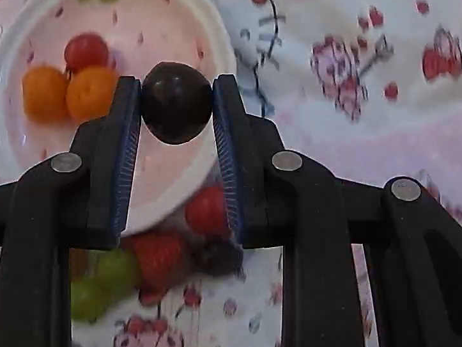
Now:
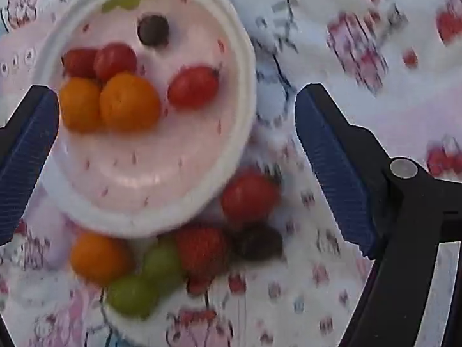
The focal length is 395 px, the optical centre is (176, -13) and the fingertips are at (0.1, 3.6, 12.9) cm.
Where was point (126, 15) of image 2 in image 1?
[103, 5]
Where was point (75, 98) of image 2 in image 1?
[39, 85]
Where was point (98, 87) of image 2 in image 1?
[66, 76]
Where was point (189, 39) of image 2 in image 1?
[167, 40]
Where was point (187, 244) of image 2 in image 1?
[145, 252]
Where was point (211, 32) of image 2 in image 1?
[192, 37]
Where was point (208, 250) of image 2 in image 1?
[167, 259]
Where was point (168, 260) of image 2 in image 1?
[122, 266]
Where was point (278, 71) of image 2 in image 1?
[256, 86]
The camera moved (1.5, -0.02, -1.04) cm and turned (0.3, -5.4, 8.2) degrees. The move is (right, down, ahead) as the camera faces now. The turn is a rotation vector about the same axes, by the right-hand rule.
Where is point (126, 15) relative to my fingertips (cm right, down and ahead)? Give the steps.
In image 1: (103, 5)
Lens distortion: small
With the camera's turn undone = (103, 5) rotated by (-0.3, 5.4, -8.2) degrees = (144, 14)
Disparity in x = 144 - 126 = 18 px
Pixels from centre = 144 - 176 = -32 px
Depth = (focal length · move right - pixels from centre · move ahead) / disparity = (395 · 1.5 - (-32) · (-1.04)) / 18 = (592.5 - 33.28) / 18 = 559.22 / 18 = 31.1 cm
Right of the camera = (x - centre x) · depth / focal length = (126 - 176) · 31.1 / 395 = -3.9 cm
Down from the camera = (y - centre y) · depth / focal length = (15 - (-13)) · 31.1 / 395 = 2.2 cm
From the fingertips = (right, down, depth) - fingertips = (-3.9, 2.2, 31.1) - (0.1, 3.6, 12.9) = (-4.0, -1.4, 18.2) cm
Between the fingers? no
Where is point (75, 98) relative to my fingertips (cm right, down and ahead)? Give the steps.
In image 1: (39, 85)
Lens distortion: large, but it has little effect on this depth
With the camera's turn undone = (39, 85) rotated by (-0.3, 5.4, -8.2) degrees = (94, 100)
Disparity in x = 94 - 75 = 19 px
Pixels from centre = 94 - 176 = -82 px
Depth = (focal length · move right - pixels from centre · move ahead) / disparity = (395 · 1.5 - (-82) · (-1.04)) / 19 = (592.5 - 85.28) / 19 = 507.22 / 19 = 26.7 cm
Right of the camera ≈ -7.2 cm
Down from the camera ≈ 7.9 cm
From the fingertips = (right, down, depth) - fingertips = (-7.2, 7.9, 26.7) - (0.1, 3.6, 12.9) = (-7.3, 4.3, 13.8) cm
Between the fingers? no
